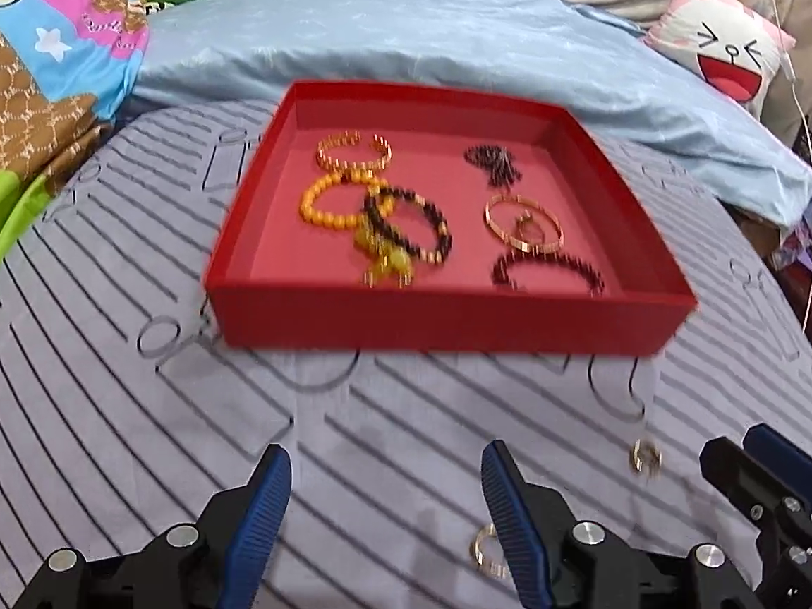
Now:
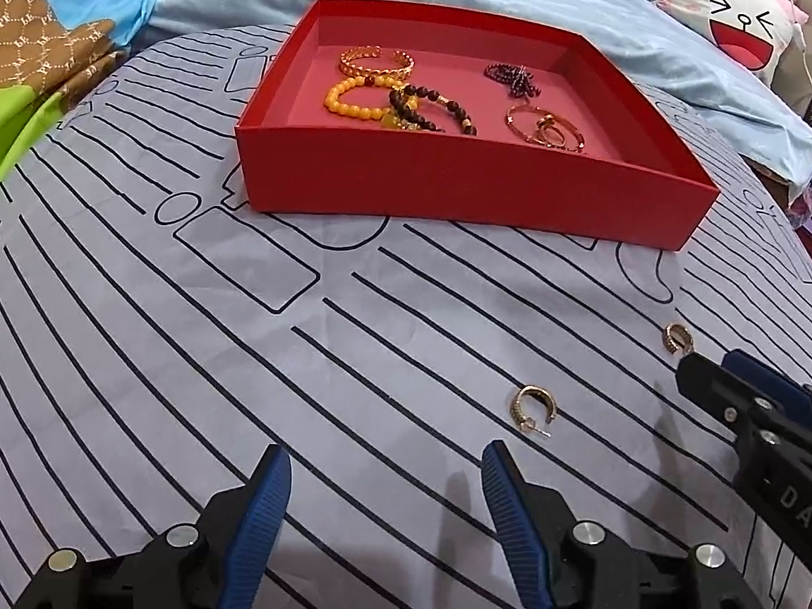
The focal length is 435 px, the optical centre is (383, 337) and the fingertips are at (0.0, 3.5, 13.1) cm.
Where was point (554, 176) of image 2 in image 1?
[524, 312]
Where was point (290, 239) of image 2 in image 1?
[264, 378]
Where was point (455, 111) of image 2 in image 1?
[431, 214]
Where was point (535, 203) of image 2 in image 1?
[506, 332]
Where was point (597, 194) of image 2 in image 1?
[569, 320]
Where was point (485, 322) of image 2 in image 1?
[449, 463]
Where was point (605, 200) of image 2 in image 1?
[578, 323]
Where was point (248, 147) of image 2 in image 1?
[218, 298]
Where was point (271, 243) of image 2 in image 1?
[247, 382]
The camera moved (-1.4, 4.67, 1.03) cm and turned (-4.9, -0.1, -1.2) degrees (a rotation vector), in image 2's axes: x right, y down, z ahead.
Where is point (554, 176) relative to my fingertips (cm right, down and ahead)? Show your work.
Same point in image 1: (524, 312)
Lens distortion: too large to triangulate
Depth by eye ≈ 17.5 cm
Right of the camera ≈ 7.7 cm
Down from the camera ≈ -7.2 cm
Offset = (right, down, depth) − fingertips = (7.7, -7.2, 17.5) − (0.0, 3.5, 13.1) = (7.7, -10.7, 4.4) cm
Is that point where the fingertips would close? no
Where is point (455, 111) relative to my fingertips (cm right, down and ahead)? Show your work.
Same point in image 1: (431, 214)
Lens distortion: too large to triangulate
Depth by eye ≈ 25.8 cm
Right of the camera ≈ 4.8 cm
Down from the camera ≈ -14.9 cm
Offset = (right, down, depth) − fingertips = (4.8, -14.9, 25.8) − (0.0, 3.5, 13.1) = (4.8, -18.4, 12.7) cm
Is that point where the fingertips would close? no
